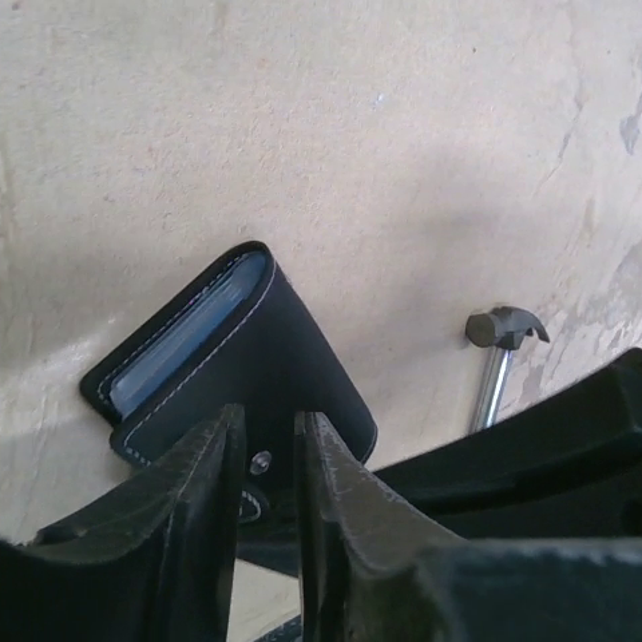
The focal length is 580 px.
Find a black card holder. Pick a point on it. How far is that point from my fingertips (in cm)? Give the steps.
Where the fingertips would meet: at (268, 420), depth ≈ 14.8 cm
Black card holder: at (260, 361), depth ≈ 19.3 cm
Forward = object depth - fingertip depth = 19.3 - 14.8 = 4.5 cm
Right of the fingertips ≈ -0.5 cm
Down from the fingertips ≈ -1.2 cm
Distance = √(forward² + right² + down²) = √(4.5² + (-0.5)² + (-1.2)²) = 4.7 cm
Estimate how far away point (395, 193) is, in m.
0.232
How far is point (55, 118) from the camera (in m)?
0.142
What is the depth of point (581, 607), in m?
0.031
